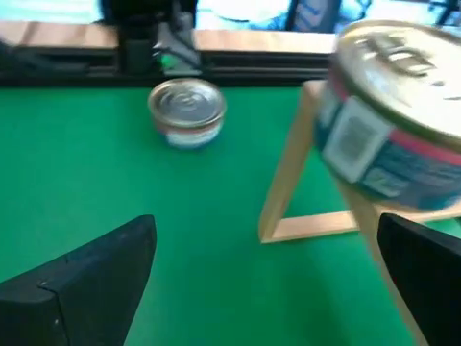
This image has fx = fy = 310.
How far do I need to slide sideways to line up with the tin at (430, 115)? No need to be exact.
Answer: right by 2 in
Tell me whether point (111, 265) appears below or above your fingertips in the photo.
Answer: below
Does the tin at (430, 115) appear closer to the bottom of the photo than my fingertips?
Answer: no
